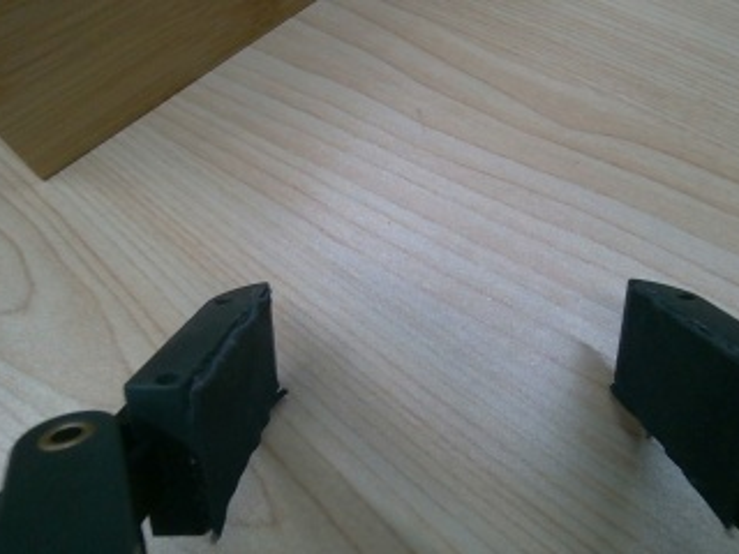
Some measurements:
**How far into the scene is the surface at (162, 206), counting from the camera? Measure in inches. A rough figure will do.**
5 inches

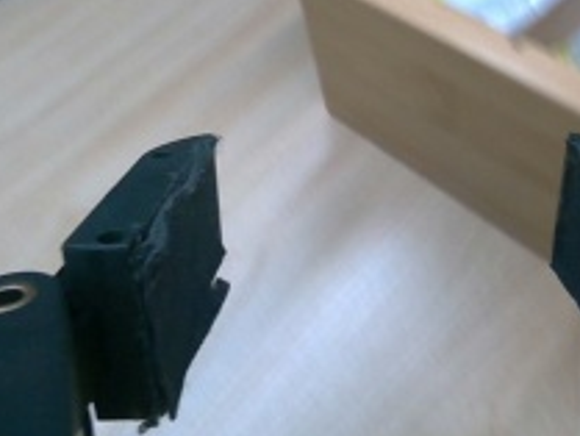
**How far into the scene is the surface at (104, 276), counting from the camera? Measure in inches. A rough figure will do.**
3 inches

